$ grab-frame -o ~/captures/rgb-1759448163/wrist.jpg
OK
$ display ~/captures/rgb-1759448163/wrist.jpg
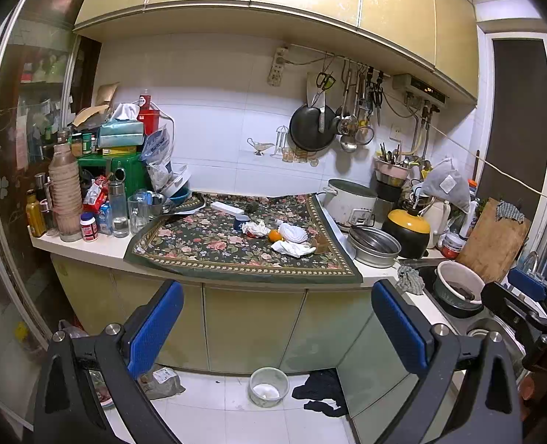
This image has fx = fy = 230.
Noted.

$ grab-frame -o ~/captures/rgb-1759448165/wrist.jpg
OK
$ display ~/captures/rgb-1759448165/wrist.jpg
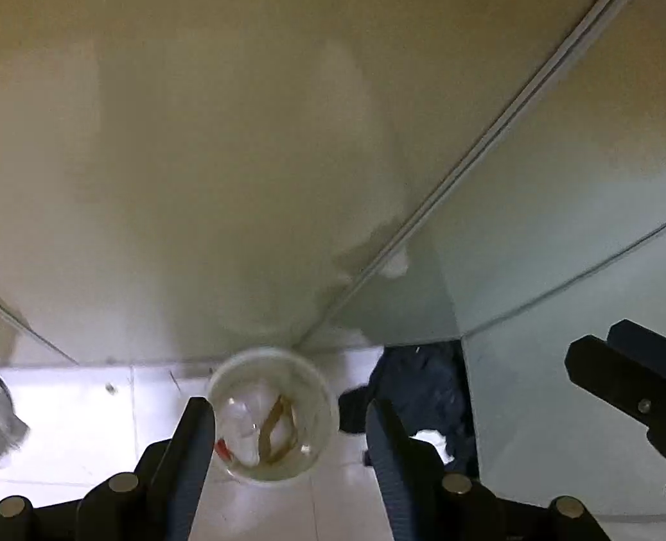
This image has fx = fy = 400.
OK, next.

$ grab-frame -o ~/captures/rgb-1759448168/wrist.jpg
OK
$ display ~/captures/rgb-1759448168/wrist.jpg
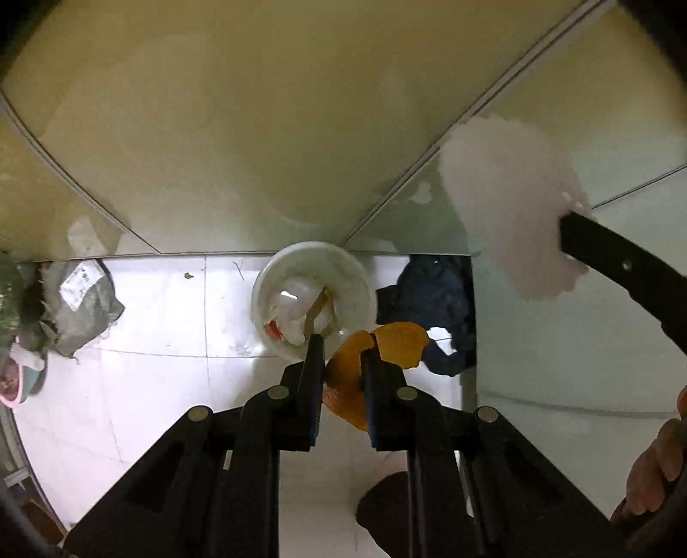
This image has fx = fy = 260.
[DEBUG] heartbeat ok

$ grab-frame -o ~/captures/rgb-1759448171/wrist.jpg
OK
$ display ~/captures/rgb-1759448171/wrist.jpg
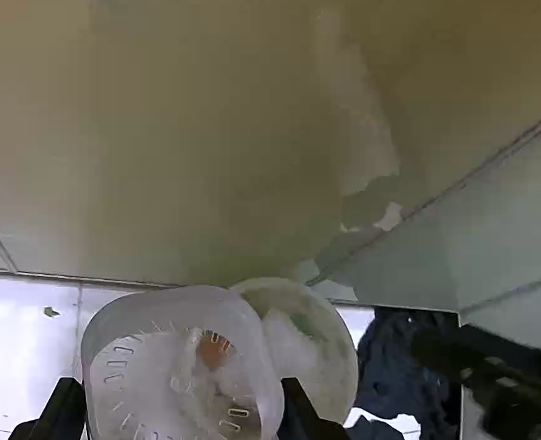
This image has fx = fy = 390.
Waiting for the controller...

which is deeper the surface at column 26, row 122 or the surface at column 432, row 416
surface at column 432, row 416
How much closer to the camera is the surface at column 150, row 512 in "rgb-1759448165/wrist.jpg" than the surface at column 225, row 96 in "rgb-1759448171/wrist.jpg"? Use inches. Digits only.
5.7
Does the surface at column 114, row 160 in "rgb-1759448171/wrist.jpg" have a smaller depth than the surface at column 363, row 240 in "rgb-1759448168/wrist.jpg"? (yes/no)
Yes
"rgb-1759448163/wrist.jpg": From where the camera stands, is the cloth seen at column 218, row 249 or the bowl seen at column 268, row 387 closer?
cloth
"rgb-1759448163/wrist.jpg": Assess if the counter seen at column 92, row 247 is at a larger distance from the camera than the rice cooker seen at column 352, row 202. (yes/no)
No
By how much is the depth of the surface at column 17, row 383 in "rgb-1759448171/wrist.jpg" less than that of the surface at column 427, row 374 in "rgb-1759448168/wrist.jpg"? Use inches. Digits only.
7.3
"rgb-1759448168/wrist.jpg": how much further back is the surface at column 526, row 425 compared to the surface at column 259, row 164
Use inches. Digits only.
5.0
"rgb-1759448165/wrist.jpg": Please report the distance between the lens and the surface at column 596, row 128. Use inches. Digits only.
8.3
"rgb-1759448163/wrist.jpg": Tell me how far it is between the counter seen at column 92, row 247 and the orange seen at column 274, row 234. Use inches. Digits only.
25.3
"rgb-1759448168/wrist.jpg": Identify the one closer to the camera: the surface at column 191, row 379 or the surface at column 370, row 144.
surface at column 370, row 144
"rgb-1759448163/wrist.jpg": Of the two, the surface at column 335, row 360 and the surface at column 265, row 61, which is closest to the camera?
surface at column 265, row 61
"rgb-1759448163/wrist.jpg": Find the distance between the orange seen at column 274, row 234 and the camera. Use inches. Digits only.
31.3
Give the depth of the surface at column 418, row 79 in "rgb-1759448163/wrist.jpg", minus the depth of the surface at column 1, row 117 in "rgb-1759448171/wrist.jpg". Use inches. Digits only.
23.4
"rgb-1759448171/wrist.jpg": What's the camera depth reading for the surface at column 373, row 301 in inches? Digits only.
22.4
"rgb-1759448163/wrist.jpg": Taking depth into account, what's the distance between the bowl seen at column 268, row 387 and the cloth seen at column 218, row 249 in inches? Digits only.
31.1
